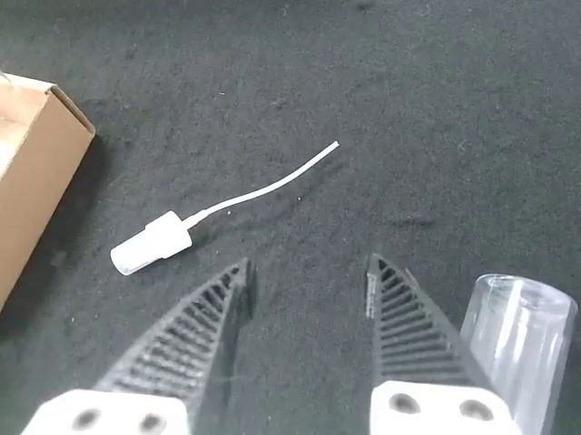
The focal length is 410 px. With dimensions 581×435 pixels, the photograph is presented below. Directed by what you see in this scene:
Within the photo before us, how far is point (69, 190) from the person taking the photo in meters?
0.290

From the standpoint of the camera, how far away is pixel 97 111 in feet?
1.034

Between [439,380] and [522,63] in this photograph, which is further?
[522,63]

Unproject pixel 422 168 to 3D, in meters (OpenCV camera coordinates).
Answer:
(0.088, -0.029, 0.264)

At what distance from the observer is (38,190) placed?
10.58 inches

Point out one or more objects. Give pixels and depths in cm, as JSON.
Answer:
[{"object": "uncapped bottle", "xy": [520, 336], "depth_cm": 19.9}]

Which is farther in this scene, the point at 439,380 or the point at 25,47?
the point at 25,47

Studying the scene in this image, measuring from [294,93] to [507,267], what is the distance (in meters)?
0.180

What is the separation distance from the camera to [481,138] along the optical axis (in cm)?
26.9

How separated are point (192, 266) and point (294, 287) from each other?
66 mm

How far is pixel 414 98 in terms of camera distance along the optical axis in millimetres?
286

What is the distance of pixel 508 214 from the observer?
248 mm

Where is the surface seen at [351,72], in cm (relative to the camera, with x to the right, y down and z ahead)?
(4.9, -10.3, 30.1)

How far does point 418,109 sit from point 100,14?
0.279 m

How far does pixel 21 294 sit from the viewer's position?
265mm

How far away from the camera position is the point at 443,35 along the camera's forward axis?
304mm

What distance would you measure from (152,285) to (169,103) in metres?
0.138
